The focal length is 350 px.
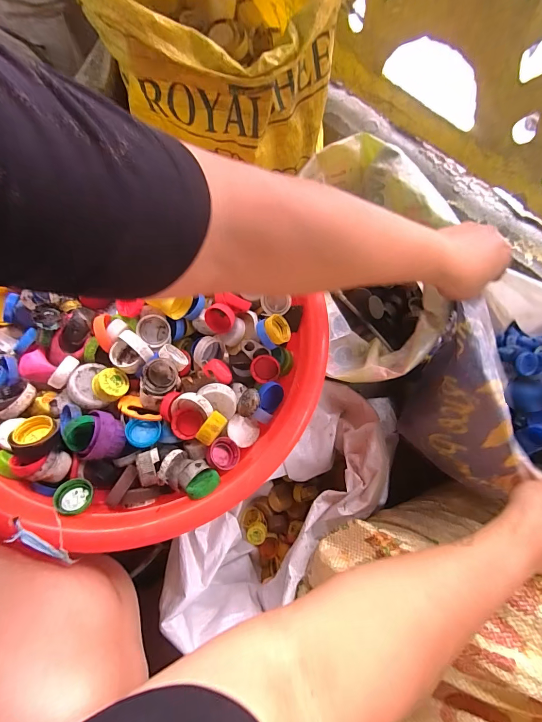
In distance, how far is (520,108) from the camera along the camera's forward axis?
0.452m

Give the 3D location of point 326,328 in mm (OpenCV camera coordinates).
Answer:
(55, -32, 352)

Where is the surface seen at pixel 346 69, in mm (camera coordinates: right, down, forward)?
(124, -483, 581)

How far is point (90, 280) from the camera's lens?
0.544 feet

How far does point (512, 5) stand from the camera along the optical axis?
0.388 m

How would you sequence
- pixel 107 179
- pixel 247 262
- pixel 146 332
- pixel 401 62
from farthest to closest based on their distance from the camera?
pixel 401 62
pixel 146 332
pixel 247 262
pixel 107 179

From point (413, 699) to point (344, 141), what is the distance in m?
0.550

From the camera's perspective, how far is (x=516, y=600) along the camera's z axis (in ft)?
0.965

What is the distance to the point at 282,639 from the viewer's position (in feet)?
0.745

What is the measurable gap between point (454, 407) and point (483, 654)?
0.214 metres

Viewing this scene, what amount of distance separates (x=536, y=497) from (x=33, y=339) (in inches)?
19.42

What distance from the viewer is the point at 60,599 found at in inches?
10.58

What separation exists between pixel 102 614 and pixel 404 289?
566 mm

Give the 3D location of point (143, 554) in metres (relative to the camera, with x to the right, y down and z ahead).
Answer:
(-0.217, 0.332, 0.599)

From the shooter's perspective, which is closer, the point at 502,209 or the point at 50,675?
the point at 50,675

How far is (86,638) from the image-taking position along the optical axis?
0.835ft

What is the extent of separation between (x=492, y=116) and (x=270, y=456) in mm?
547

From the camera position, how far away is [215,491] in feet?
1.009

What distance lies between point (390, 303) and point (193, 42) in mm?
427

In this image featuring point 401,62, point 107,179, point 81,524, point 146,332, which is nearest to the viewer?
point 107,179

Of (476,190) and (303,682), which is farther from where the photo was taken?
(476,190)

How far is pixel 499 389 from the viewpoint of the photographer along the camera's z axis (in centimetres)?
34.4

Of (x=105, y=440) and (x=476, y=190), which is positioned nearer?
(x=105, y=440)
